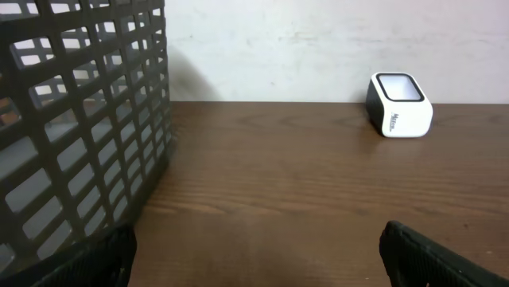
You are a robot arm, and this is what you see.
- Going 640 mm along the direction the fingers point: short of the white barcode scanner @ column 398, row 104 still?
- Nope.
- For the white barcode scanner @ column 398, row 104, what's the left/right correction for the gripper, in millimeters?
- Relative to the jaws, the side-to-side position of the white barcode scanner @ column 398, row 104 is 248 mm right.
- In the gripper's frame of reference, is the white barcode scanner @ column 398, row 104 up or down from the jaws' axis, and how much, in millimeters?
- The up/down offset of the white barcode scanner @ column 398, row 104 from the tool axis, in the gripper's frame, is 63 mm down.
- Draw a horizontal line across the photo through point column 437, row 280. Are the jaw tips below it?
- Nope.
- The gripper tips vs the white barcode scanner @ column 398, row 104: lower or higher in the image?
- In the image, the gripper tips appear lower than the white barcode scanner @ column 398, row 104.
